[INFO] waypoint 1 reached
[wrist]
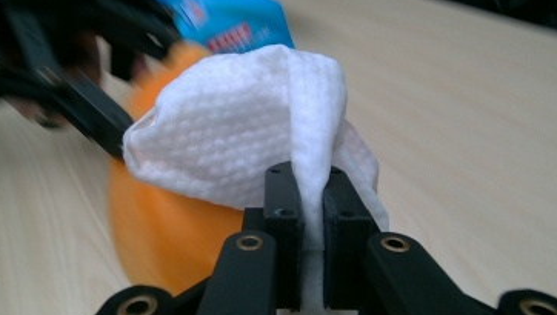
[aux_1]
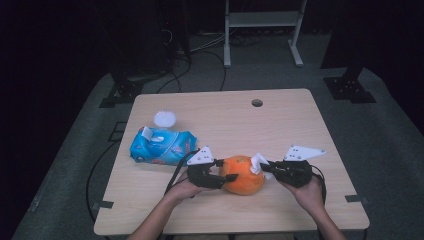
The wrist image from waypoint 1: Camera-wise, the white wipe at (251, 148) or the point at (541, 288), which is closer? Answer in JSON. {"estimate": "white wipe at (251, 148)"}
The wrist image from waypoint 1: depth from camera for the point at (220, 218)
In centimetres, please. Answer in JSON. {"estimate_cm": 11.5}
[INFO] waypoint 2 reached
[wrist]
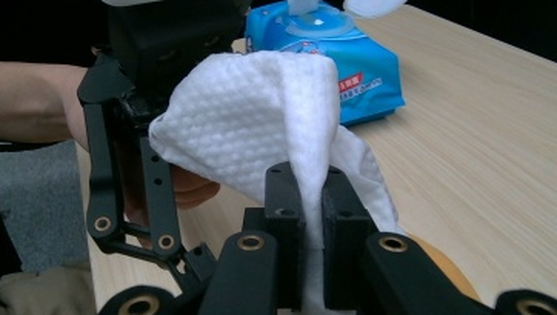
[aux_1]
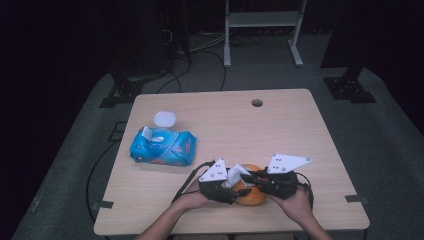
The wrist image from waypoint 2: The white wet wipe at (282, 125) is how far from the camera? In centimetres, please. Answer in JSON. {"estimate_cm": 10.6}
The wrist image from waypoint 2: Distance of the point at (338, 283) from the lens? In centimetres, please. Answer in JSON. {"estimate_cm": 7.7}
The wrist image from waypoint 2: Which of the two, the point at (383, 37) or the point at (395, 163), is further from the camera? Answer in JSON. {"estimate": "point at (383, 37)"}
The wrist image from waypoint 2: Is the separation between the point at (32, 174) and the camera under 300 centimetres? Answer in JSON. {"estimate": true}
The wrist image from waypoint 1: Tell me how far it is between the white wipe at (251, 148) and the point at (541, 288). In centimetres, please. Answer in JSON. {"estimate_cm": 19.5}
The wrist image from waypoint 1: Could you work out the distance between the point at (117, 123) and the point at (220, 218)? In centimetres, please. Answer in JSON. {"estimate_cm": 6.1}
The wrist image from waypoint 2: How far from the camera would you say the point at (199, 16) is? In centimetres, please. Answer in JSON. {"estimate_cm": 12.9}
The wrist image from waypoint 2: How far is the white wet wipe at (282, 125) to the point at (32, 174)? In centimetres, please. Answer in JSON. {"estimate_cm": 152.3}
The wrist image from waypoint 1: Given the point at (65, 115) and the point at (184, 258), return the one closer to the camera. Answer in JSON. {"estimate": "point at (184, 258)"}
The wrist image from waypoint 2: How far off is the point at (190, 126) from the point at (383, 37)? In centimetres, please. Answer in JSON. {"estimate_cm": 50.5}
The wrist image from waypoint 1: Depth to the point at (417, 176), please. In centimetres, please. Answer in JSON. {"estimate_cm": 25.3}
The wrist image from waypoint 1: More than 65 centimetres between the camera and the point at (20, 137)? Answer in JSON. {"estimate": false}
